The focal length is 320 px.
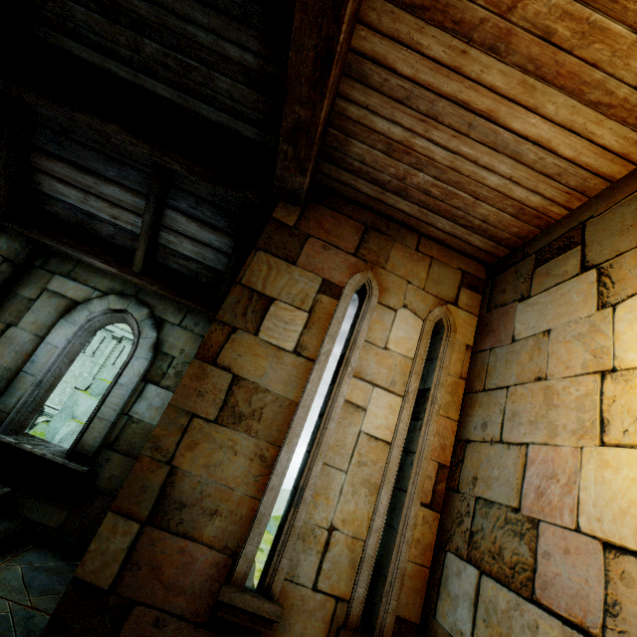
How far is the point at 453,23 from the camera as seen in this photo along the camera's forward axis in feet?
6.79

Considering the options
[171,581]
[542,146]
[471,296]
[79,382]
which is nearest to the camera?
[171,581]

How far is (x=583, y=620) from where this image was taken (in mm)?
1568

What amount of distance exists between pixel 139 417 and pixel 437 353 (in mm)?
3804

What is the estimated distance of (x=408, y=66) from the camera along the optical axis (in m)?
2.37

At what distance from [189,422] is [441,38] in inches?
134

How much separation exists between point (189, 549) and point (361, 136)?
3.76 meters

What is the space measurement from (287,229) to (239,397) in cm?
183

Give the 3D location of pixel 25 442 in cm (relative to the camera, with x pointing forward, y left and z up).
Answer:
(382, 351, -148)

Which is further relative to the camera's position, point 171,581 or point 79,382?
point 79,382

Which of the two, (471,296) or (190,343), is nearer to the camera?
(471,296)

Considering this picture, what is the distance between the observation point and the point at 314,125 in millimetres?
2656

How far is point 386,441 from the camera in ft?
9.73

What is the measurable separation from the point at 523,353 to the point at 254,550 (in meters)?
2.71

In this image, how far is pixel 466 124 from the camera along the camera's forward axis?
2.58 metres

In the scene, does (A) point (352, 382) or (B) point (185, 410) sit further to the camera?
(A) point (352, 382)

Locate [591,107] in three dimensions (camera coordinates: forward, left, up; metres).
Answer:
(2.20, -1.88, 1.45)

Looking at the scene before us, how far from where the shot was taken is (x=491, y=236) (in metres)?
3.47

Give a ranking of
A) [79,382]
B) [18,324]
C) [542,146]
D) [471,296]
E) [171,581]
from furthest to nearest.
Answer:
[79,382], [18,324], [471,296], [542,146], [171,581]

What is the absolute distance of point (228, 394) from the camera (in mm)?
2807

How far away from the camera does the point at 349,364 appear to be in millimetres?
3080

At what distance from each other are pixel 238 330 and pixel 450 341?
2.20 metres

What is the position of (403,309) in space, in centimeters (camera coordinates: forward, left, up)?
(346, -92, 10)
